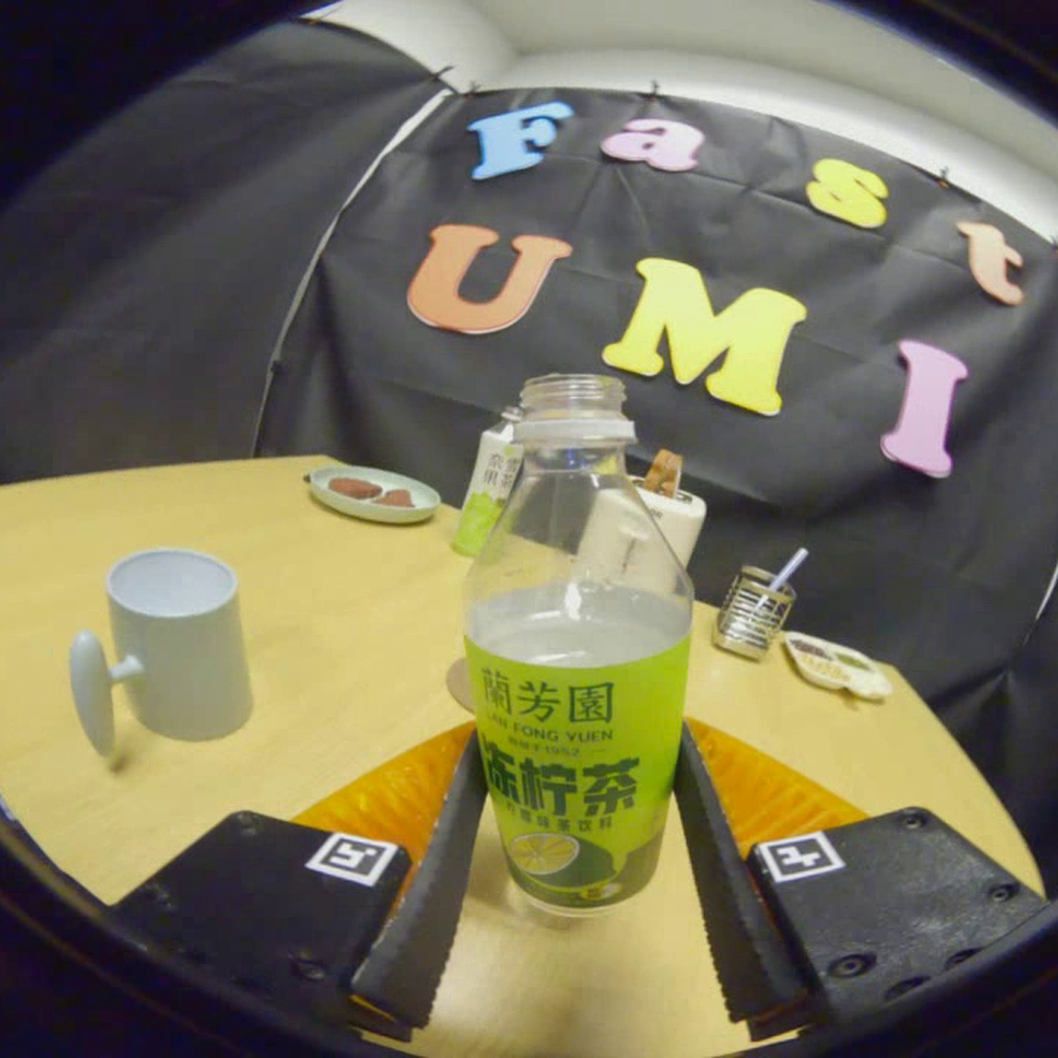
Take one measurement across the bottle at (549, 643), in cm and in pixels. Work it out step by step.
Actual size ≈ 5.7 cm
Opposite edges: (465, 641), (689, 648)
Size in the image = √((689 − 465)² + (648 − 641)²) = 224 px
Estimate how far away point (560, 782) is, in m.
0.111
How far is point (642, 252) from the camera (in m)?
0.750
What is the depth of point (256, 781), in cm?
17.3
